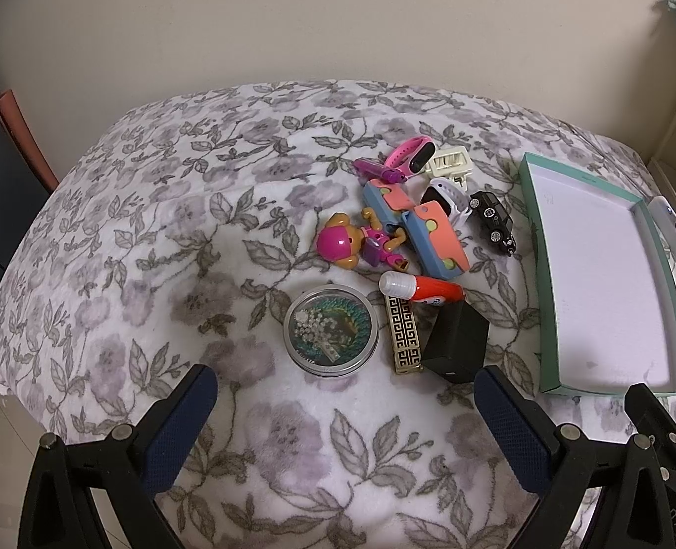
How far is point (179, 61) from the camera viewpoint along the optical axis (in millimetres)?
508

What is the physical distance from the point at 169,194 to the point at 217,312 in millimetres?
212

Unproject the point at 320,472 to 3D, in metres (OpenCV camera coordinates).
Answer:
(-0.013, 0.143, 0.187)

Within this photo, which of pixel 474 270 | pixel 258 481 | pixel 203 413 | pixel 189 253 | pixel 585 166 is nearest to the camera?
pixel 203 413

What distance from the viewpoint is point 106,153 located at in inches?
18.74

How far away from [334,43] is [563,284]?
1.784 feet

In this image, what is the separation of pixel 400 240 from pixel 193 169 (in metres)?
0.311

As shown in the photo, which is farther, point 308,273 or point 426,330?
point 308,273

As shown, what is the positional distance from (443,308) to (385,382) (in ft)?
0.236

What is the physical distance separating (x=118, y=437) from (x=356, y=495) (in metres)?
0.178

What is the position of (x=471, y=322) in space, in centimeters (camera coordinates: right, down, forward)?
(9.8, 3.5, 20.7)

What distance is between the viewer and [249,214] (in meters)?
0.322

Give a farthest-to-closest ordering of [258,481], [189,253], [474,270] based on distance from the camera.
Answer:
[189,253]
[474,270]
[258,481]

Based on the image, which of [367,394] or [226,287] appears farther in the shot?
[226,287]

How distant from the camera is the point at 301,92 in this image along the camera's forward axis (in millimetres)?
473

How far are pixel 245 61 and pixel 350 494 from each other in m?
0.720

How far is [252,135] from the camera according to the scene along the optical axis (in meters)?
0.413

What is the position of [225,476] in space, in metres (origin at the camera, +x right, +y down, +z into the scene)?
(-0.087, 0.155, 0.185)

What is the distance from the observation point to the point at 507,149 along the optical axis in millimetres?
363

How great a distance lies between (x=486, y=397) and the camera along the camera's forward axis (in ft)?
0.315

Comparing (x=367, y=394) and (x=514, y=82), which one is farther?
(x=514, y=82)

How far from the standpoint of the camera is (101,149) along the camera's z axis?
496 millimetres

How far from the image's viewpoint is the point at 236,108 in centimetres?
47.3
